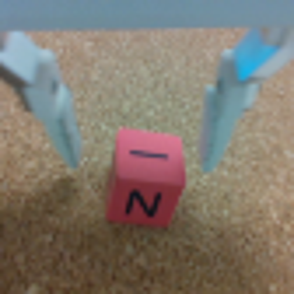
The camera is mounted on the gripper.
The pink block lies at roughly 171 millimetres from the camera.
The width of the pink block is 33 millimetres.
